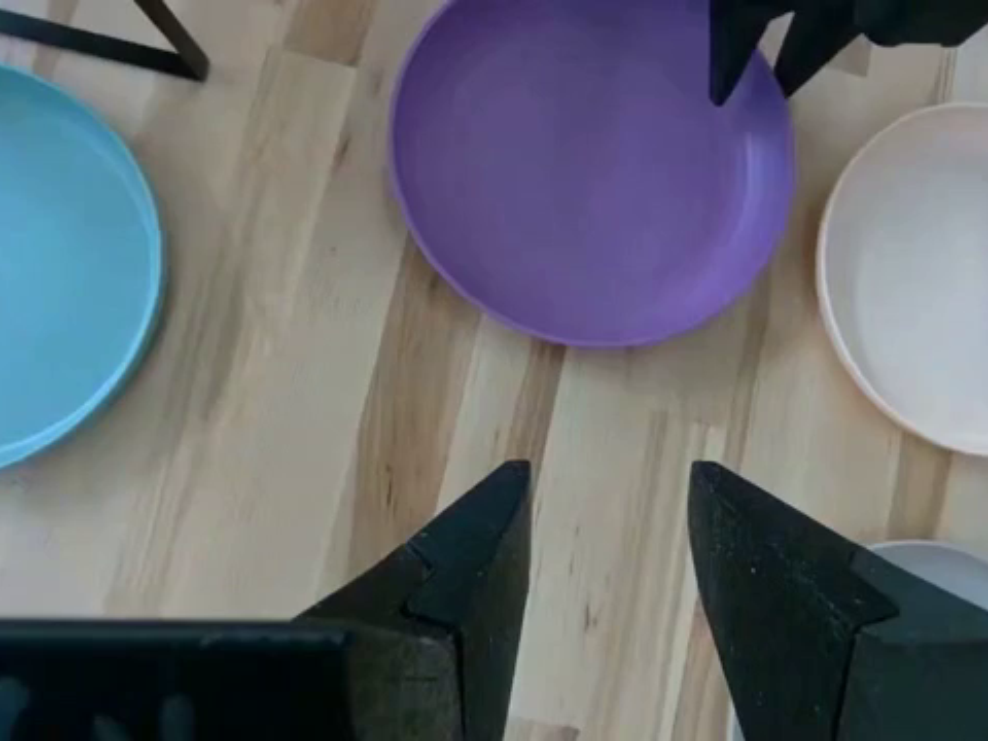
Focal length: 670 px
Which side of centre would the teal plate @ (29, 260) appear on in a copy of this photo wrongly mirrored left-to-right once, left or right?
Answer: right
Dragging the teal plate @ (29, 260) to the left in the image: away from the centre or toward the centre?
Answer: away from the centre
